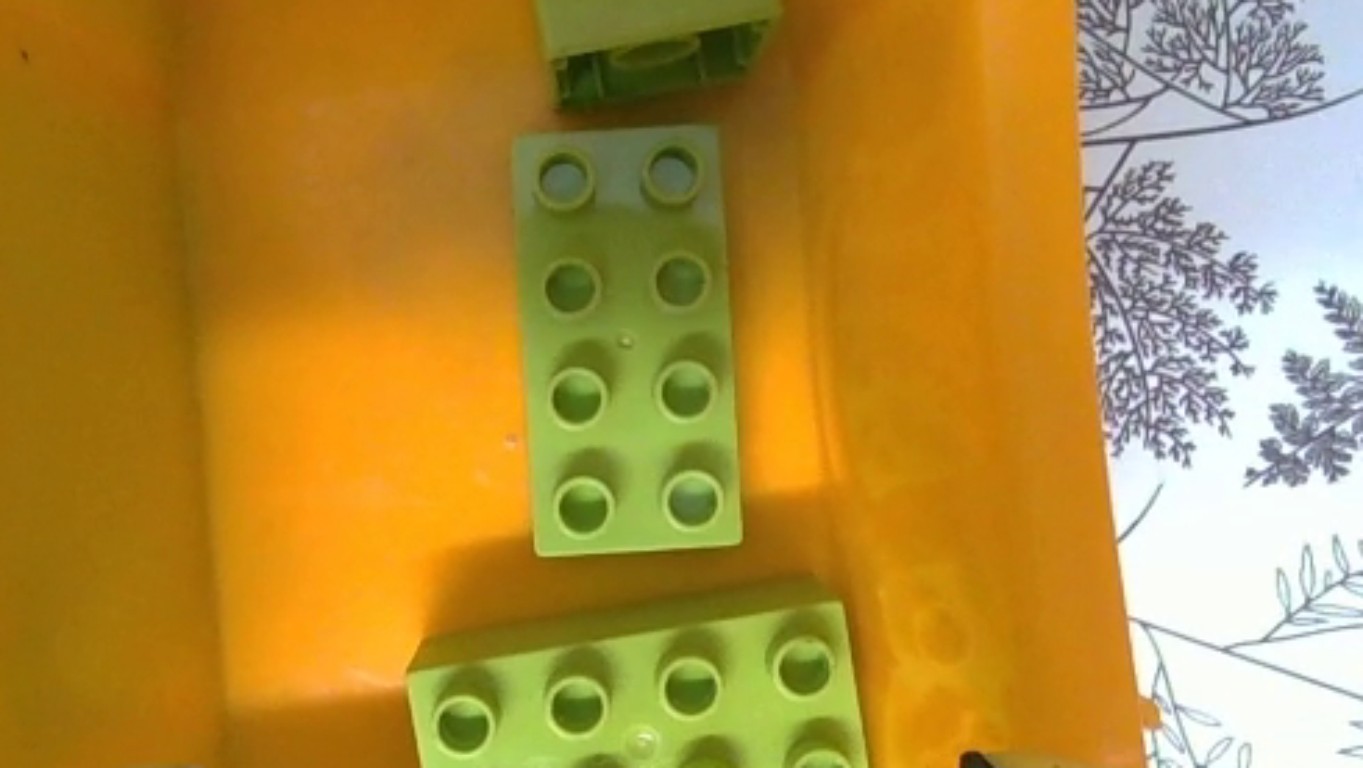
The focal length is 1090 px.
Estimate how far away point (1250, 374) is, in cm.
17.3
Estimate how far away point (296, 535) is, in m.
0.173
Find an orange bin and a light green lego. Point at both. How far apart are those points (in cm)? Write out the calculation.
Orange bin: at (151, 76), depth ≈ 16.4 cm
Light green lego: at (677, 719), depth ≈ 15.3 cm
Gap in the image plane ≈ 12.2 cm
Depth gap = 16.4 - 15.3 = 1.1 cm
Total distance = √(gap in the image plane² + depth gap²) = √(12.2² + 1.1²) = 12.2 cm
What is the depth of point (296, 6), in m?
0.170
